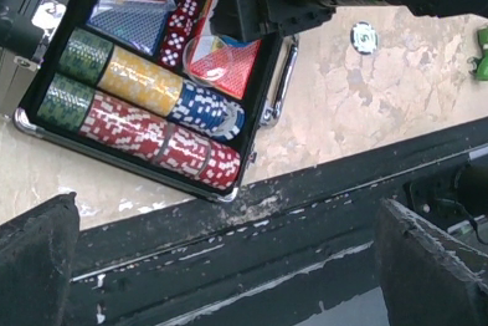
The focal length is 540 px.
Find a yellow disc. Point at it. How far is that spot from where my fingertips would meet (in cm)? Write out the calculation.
Where the fingertips would meet: pixel (226, 207), depth ≈ 14.8 cm
Yellow disc: pixel (135, 80), depth ≈ 45.4 cm
Ahead = object depth - fingertip depth = 45.4 - 14.8 = 30.6 cm
Right of the fingertips ≈ -9.3 cm
Down from the fingertips ≈ -5.7 cm
Total distance = √(ahead² + right² + down²) = √(30.6² + (-9.3)² + (-5.7)²) = 32.5 cm
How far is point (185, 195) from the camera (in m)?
0.516
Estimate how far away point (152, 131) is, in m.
0.456
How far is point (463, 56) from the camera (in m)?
0.743
